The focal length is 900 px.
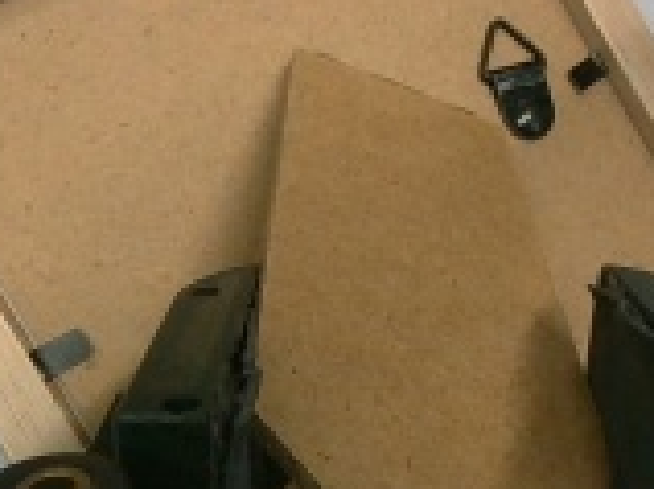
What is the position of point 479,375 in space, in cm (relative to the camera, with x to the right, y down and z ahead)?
(1.6, 1.4, 9.1)

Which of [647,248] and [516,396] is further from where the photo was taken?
[647,248]

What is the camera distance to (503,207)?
4.37 inches

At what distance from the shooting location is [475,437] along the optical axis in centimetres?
8.7

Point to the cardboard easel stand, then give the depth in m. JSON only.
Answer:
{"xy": [413, 347], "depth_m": 0.091}

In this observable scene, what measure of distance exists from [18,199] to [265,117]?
0.035m

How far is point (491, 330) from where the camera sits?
0.313 ft

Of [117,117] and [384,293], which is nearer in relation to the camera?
[384,293]

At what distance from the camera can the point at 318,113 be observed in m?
0.115

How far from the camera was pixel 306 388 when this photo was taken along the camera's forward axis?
0.280 feet

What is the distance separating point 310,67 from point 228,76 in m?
0.011

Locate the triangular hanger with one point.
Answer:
[524,80]

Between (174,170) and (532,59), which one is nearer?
(174,170)

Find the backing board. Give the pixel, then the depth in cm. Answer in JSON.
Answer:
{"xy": [76, 158], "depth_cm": 11.4}

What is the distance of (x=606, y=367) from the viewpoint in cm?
9.2

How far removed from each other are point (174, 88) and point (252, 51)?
0.044 feet

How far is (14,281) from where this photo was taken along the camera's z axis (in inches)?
4.23

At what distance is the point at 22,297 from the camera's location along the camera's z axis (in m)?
0.107

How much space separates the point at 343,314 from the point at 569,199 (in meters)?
0.065

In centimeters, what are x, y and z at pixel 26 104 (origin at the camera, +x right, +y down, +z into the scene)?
(-3.7, -1.7, 11.3)
